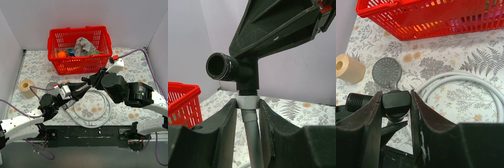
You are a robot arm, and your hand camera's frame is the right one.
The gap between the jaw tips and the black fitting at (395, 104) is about 0.023 m.
